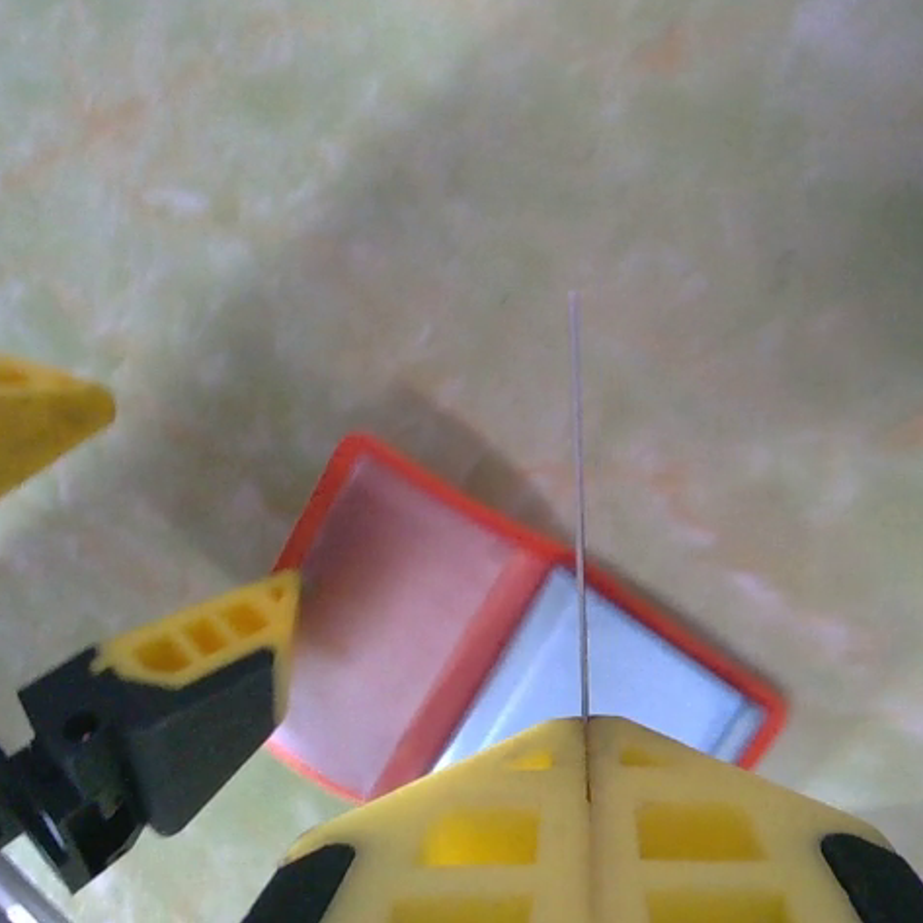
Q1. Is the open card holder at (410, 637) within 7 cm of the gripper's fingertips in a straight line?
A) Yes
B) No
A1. B)

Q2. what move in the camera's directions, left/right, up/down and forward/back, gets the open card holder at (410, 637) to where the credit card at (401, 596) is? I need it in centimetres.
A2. left 0.3 cm, up 1.2 cm, forward 0.1 cm

